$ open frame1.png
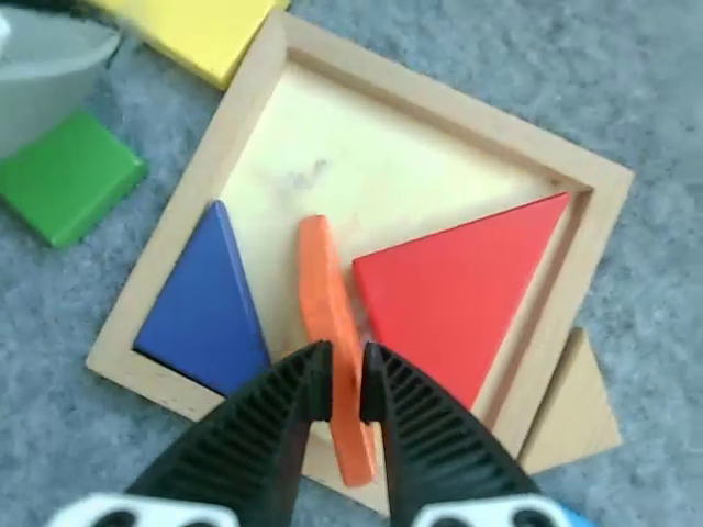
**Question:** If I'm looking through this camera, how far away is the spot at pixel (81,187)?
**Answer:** 143 mm

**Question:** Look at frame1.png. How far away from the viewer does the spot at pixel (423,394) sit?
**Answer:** 104 mm

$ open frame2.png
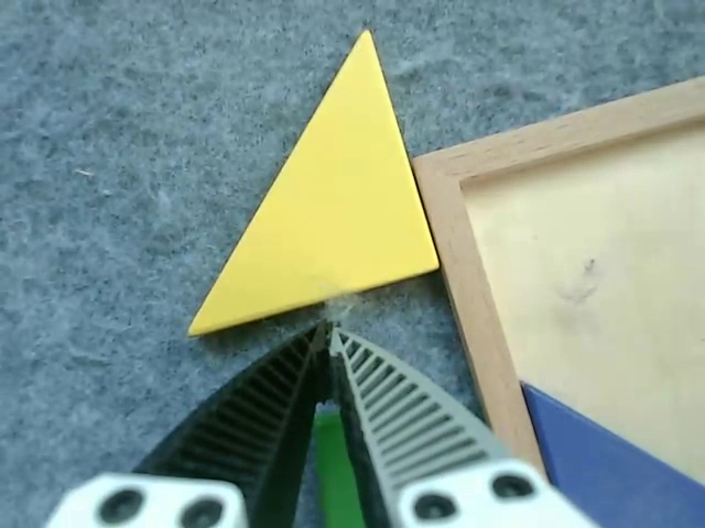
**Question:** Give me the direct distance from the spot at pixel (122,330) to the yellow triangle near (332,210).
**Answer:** 67 mm

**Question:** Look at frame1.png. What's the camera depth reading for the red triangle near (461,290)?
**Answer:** 141 mm

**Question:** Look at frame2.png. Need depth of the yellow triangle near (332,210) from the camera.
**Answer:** 130 mm

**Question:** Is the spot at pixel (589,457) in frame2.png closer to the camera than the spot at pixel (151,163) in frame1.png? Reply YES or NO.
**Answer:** YES

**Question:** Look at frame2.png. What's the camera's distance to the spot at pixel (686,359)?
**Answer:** 128 mm

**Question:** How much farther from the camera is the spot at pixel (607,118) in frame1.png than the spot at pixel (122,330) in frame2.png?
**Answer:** 21 mm

